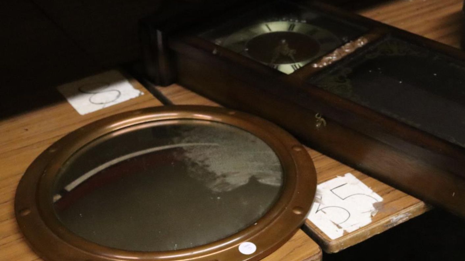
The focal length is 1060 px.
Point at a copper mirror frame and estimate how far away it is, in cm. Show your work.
Position in the image: (174, 259)
Opposite edges: (17, 222), (313, 191)
Span in pixels = √((313 − 17)² + (222 − 191)²) = 298 px
Physical span ≈ 36.9 cm
Distance = focal length × physical span ÷ span in pixels = 1060 × 36.9 ÷ 298 = 131.3 cm
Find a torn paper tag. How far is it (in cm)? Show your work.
Position in the image: (98, 92)
Opposite edges: (62, 94), (142, 92)
Span in pixels = √((142 − 62)² + (94 − 92)²) = 80 px
Physical span ≈ 12.2 cm
Distance = focal length × physical span ÷ span in pixels = 1060 × 12.2 ÷ 80 = 161.7 cm
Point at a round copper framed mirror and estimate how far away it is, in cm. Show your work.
Position in the image: (164, 196)
Opposite edges: (17, 214), (313, 178)
Span in pixels = √((313 − 17)² + (214 − 178)²) = 298 px
Physical span ≈ 38.3 cm
Distance = focal length × physical span ÷ span in pixels = 1060 × 38.3 ÷ 298 = 136.2 cm
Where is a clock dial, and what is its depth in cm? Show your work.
Position in the image: (280, 33)
Opposite edges: (197, 30), (366, 32)
Span in pixels = √((366 − 197)² + (32 − 30)²) = 169 px
Physical span ≈ 25.6 cm
Distance = focal length × physical span ÷ span in pixels = 1060 × 25.6 ÷ 169 = 160.6 cm
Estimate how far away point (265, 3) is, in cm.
168.8
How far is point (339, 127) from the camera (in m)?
1.425
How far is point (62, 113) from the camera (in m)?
1.566
